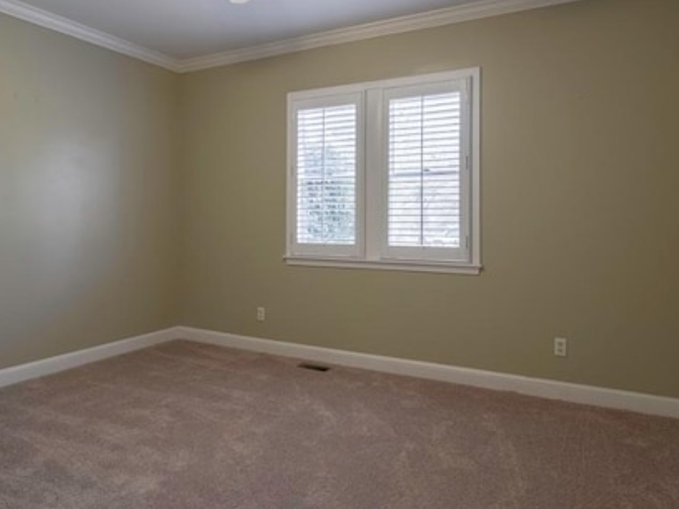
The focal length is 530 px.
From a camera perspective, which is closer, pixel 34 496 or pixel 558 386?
pixel 34 496

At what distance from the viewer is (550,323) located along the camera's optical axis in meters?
3.61

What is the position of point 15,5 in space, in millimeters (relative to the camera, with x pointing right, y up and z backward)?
(-2293, 1762, -3546)

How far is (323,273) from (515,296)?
153cm

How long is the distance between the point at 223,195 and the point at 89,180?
3.84ft

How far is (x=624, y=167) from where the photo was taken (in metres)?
3.32

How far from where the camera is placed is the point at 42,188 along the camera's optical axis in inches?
153

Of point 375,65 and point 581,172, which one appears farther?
point 375,65

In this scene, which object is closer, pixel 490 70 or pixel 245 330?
pixel 490 70

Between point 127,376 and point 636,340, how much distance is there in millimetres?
3495

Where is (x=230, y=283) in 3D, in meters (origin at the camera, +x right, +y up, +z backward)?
(-1.02, -0.26, -4.89)

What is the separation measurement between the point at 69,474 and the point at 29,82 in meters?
2.81

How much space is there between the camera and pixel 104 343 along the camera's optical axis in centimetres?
445

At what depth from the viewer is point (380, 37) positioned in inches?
160

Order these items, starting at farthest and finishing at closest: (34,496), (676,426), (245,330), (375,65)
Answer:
1. (245,330)
2. (375,65)
3. (676,426)
4. (34,496)

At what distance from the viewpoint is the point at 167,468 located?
256 cm

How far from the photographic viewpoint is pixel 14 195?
370cm

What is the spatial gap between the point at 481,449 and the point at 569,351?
1.14 m

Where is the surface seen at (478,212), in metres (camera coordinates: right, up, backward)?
(0.98, 0.31, -3.75)

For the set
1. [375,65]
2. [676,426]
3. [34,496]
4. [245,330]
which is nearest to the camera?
[34,496]

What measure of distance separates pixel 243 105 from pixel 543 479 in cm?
374

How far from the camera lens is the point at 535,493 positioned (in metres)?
2.39

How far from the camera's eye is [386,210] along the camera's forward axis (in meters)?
4.08
